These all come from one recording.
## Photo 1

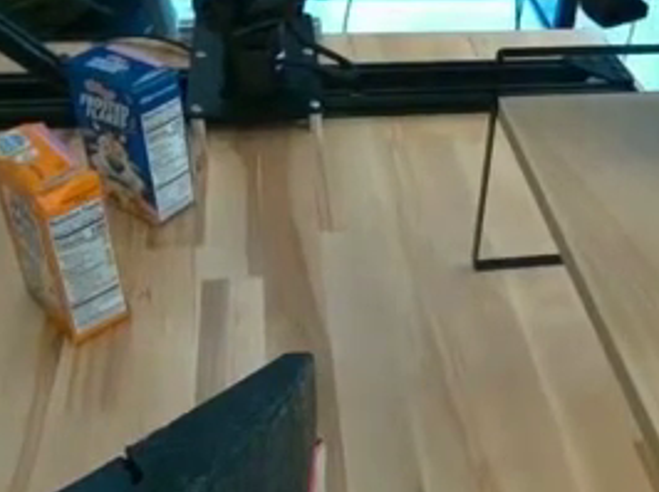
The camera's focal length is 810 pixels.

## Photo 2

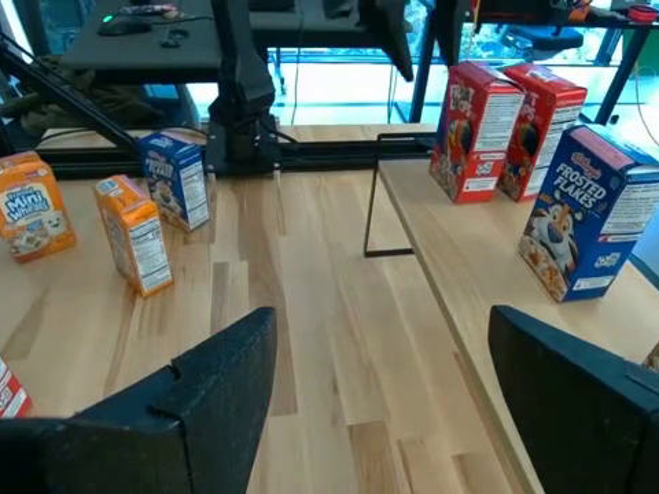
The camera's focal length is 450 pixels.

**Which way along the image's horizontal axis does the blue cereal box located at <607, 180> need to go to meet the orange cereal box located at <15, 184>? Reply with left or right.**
left

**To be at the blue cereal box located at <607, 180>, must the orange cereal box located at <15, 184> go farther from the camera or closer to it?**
closer

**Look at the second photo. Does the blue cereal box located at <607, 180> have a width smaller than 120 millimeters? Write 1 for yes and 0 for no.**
1

